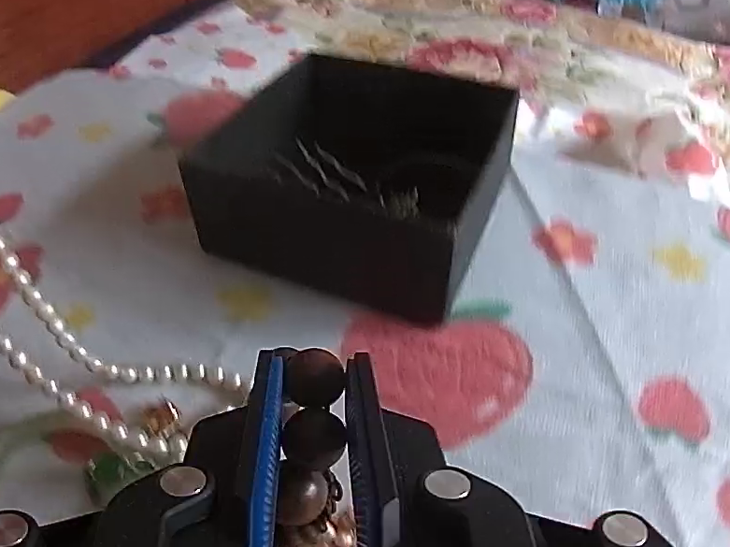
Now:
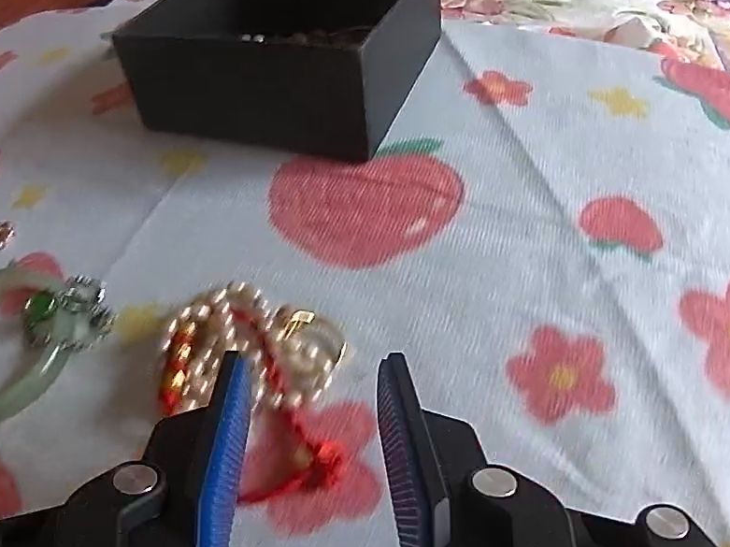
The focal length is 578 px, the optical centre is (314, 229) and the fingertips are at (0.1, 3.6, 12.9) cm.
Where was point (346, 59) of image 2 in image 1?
[438, 240]
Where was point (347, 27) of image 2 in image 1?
[426, 177]
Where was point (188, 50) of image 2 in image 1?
[268, 196]
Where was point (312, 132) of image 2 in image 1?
[387, 294]
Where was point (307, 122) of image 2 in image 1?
[383, 282]
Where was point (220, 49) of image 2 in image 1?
[303, 203]
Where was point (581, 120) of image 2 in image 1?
[644, 285]
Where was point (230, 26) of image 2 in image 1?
[297, 150]
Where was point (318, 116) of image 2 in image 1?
[395, 279]
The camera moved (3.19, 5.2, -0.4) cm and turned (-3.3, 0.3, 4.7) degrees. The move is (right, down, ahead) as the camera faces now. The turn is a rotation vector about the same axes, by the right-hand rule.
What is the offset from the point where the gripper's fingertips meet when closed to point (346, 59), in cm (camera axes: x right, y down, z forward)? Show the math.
Same point in image 1: (438, 240)
Lens distortion: small
Corrected for the turn = (438, 240) rotated by (3.3, -0.3, -4.7) degrees = (434, 197)
Disparity in y = 197 - 59 = 138 px
Pixels from centre = 197 - 229 = -32 px
Depth = (focal length * move down - pixels from centre * move ahead) / disparity = (578 * 5.2 - (-32) * (-0.4)) / 138 = (3005.6 - 12.8) / 138 = 2992.8 / 138 = 21.7 cm
Right of the camera ~ 1.2 cm
Down from the camera ~ -6.6 cm
Offset = (right, down, depth) - fingertips = (1.2, -6.6, 21.7) - (0.1, 3.6, 12.9) = (1.1, -10.2, 8.8) cm
If I closed now, would that point be between the fingertips? no
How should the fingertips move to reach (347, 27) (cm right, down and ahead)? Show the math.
Same point in image 1: (426, 177)
Lens distortion: too large to triangulate
Depth ~ 32.4 cm
Right of the camera ~ 1.9 cm
Down from the camera ~ -11.8 cm
Offset = (right, down, depth) - fingertips = (1.9, -11.8, 32.4) - (0.1, 3.6, 12.9) = (1.8, -15.4, 19.5) cm
If I closed now, would that point be between the fingertips? no
